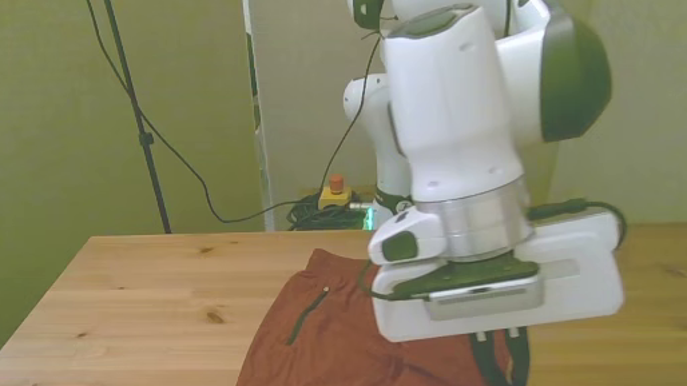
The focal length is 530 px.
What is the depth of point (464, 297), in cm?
44.1
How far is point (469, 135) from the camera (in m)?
0.37
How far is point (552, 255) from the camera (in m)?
0.41
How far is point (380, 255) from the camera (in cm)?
43.4
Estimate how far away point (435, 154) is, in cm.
38.4
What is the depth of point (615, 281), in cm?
40.2
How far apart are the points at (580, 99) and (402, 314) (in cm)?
22.4
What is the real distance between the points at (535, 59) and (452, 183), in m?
0.14
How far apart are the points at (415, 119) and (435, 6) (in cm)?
27.2
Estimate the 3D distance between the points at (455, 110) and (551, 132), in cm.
12.8
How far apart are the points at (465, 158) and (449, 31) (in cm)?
8.6
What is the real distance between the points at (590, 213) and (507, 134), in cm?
9.3
